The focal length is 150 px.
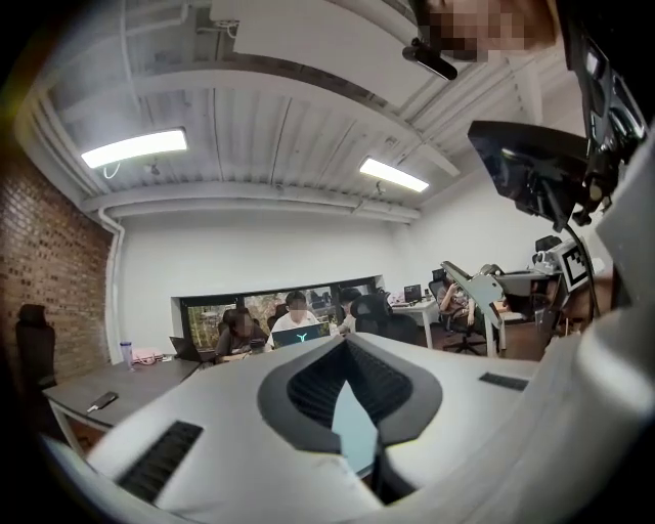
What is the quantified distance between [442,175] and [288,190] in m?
2.73

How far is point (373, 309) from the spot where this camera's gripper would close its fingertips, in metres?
0.76

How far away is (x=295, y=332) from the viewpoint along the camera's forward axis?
0.86 m

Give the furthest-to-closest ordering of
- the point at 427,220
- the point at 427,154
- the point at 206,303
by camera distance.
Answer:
the point at 427,220 → the point at 206,303 → the point at 427,154

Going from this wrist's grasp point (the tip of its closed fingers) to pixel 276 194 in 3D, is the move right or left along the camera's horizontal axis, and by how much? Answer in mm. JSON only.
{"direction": "left", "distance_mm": 643}

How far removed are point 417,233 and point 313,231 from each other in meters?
2.16

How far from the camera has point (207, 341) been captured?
1.70 metres

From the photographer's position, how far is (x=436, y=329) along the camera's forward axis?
8.080ft

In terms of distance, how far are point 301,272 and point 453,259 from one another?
2.71 meters

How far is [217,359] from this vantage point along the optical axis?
103.2 cm

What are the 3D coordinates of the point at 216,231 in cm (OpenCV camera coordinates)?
(-163.7, -39.6, 189.4)

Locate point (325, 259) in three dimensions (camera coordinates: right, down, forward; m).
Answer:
(-0.087, -0.001, 2.563)

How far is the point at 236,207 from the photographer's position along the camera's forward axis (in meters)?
1.67

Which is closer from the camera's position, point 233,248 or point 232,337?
point 232,337

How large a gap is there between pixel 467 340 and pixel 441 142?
2.73 m

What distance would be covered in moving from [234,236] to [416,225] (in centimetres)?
337.9

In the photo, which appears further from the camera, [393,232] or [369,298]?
[393,232]

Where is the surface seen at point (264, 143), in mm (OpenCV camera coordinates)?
(-759, -1321, 1439)

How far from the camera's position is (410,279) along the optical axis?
3.08m

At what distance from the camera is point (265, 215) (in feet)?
7.44

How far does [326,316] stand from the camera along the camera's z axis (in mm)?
2580

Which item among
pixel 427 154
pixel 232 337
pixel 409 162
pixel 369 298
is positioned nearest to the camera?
pixel 369 298

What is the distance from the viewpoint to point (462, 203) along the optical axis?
2.20 m

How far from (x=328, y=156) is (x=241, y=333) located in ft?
7.43

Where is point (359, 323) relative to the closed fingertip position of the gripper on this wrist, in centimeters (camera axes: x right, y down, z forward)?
(19.3, 40.2, 92.1)

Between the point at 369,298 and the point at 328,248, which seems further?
the point at 328,248

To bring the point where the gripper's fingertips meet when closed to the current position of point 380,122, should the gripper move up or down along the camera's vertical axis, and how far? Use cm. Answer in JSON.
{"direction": "up", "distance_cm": 138.2}
